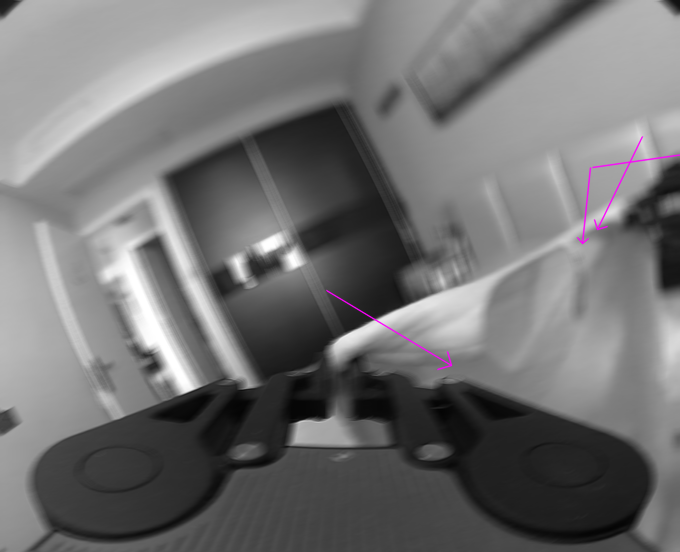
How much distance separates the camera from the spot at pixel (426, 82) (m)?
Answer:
roughly 1.63 meters
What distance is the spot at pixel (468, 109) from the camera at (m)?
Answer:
roughly 1.47 meters
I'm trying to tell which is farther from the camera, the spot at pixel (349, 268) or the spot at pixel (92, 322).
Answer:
the spot at pixel (349, 268)
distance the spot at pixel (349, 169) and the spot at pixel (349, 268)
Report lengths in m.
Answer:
roughly 0.90 meters
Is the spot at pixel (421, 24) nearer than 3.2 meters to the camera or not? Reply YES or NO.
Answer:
YES
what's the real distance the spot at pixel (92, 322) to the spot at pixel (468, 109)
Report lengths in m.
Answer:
roughly 2.85 meters
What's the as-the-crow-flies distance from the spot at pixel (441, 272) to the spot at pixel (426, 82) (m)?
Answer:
roughly 1.25 meters
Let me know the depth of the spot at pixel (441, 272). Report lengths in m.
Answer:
roughly 2.04 meters
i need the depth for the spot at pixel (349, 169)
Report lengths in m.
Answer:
roughly 2.71 meters
